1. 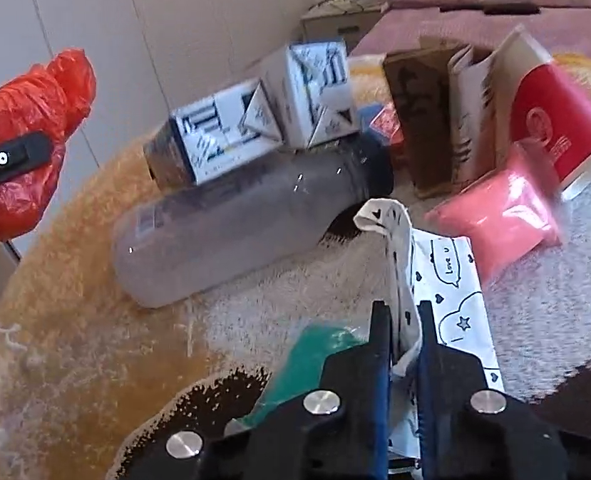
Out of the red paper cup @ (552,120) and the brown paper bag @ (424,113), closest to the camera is the red paper cup.
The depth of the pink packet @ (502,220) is 17.2 cm.
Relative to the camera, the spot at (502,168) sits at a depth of 18.3 cm.
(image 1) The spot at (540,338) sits 15.5 cm from the camera.
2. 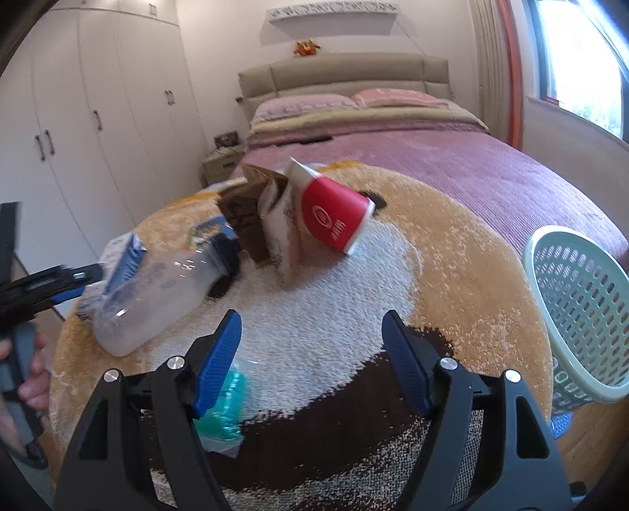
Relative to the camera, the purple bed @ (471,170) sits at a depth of 77.3 cm.
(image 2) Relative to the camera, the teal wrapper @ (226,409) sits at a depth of 10.9 cm.
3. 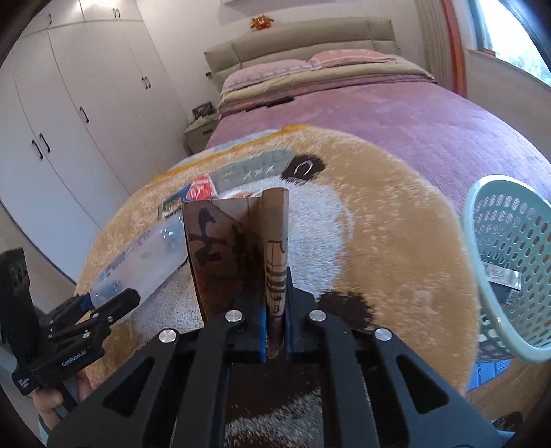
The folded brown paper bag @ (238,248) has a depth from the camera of 11.1 cm.
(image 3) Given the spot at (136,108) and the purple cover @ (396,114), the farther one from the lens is the spot at (136,108).
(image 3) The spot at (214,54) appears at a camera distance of 146.3 cm.
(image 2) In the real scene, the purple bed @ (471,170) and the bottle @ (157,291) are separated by 103.5 cm, point to point.
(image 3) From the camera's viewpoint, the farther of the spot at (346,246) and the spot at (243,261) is the spot at (346,246).
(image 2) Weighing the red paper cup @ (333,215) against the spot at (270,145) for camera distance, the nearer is the red paper cup @ (333,215).
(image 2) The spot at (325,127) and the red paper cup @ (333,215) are 137.4 cm apart.
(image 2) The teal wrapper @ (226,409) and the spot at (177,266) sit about 12.5 cm from each other.
